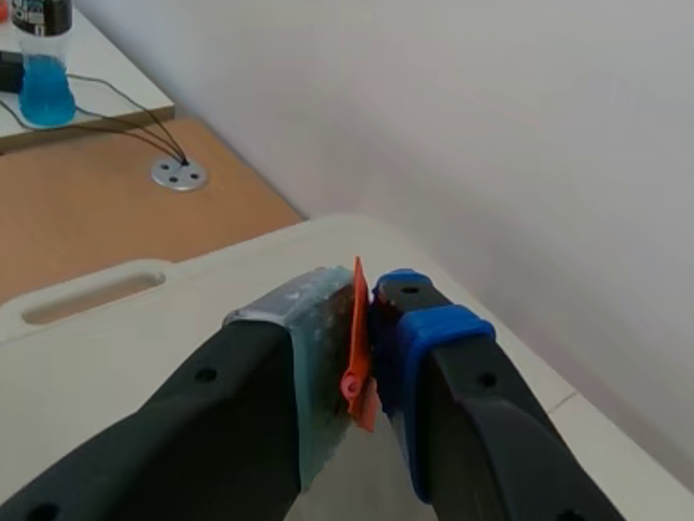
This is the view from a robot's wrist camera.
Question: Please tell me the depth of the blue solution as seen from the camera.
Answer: Around 0.937 meters

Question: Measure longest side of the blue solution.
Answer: Around 0.090 meters

